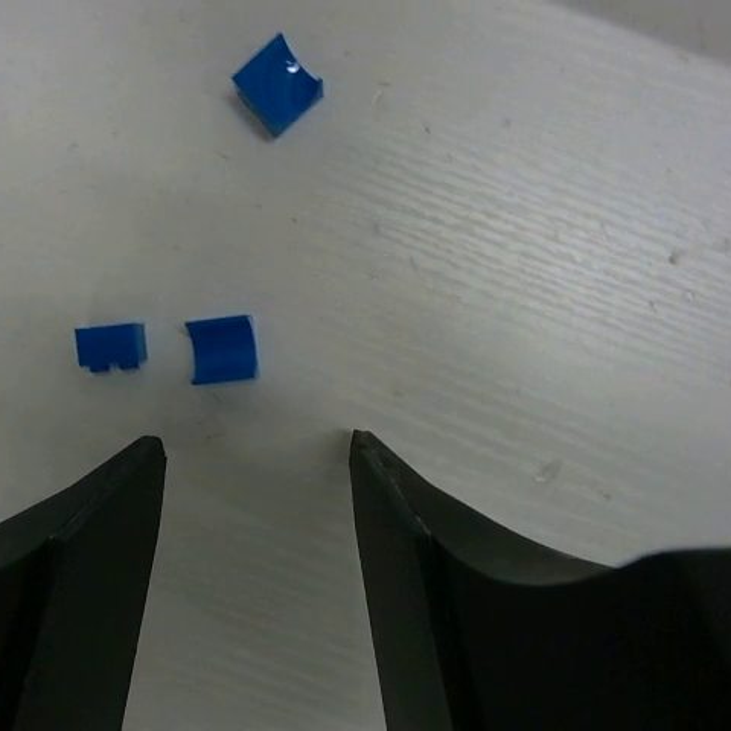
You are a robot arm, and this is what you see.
The photo places the blue lego at (276, 87) at a depth of 0.14 metres.
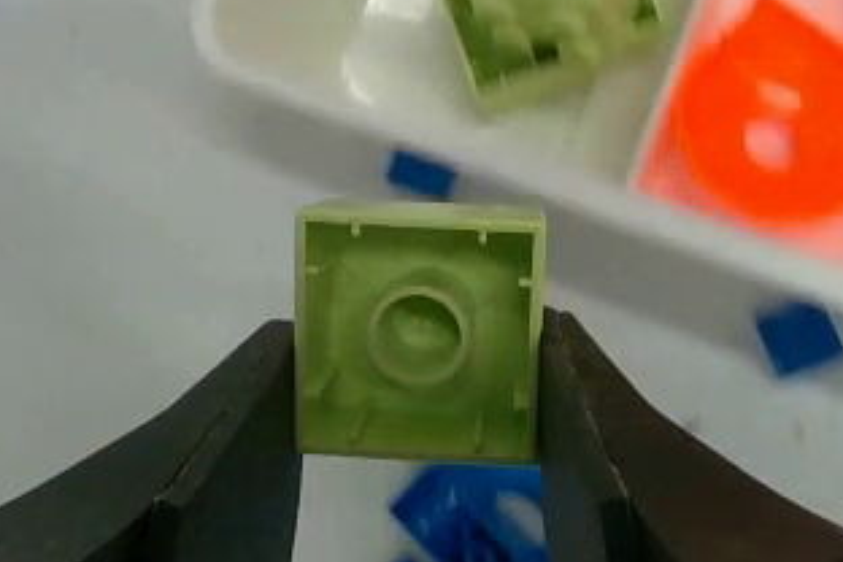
The photo places the lime green square lego at (420, 295) at a depth of 0.14 metres.
